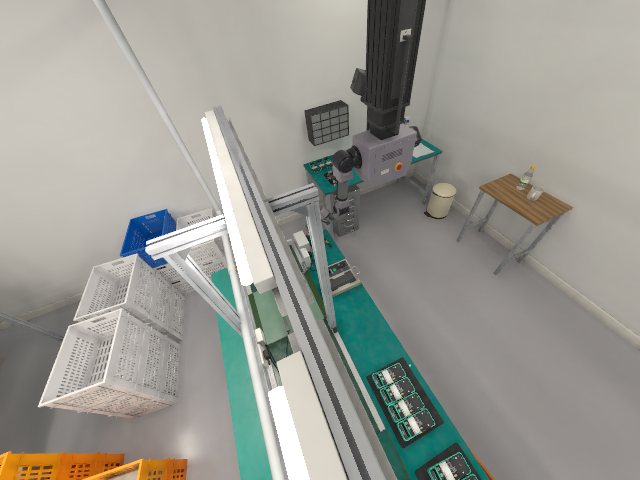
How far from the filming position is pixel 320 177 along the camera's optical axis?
2534 millimetres

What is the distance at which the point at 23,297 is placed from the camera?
2478 millimetres

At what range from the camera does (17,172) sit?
5.950 feet

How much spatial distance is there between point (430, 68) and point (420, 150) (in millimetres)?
855

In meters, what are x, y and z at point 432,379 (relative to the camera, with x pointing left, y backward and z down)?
(-0.879, -1.890, 1.090)

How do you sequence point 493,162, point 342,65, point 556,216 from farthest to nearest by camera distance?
point 493,162 > point 342,65 > point 556,216

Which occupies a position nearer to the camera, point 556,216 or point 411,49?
point 411,49

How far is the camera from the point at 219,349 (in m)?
2.220

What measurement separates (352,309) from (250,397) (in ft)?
2.447

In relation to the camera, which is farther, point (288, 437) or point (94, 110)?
point (94, 110)

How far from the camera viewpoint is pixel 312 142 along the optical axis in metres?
2.479

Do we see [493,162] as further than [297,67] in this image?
Yes

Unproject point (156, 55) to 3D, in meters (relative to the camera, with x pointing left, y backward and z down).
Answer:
(1.145, -1.694, -1.292)

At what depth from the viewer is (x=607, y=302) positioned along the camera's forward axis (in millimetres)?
1954

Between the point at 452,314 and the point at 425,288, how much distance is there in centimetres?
32.1

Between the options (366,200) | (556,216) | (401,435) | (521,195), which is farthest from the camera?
(366,200)

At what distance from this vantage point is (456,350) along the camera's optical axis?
2005 millimetres

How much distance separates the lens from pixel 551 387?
1777 millimetres

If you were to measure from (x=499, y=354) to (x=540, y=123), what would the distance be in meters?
1.877

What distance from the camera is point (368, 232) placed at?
2.960m

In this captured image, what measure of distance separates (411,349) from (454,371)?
337mm

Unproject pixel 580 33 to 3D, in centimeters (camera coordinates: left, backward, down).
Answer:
(-167.2, -155.3, -132.6)

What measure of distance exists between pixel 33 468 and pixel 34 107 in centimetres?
217.4
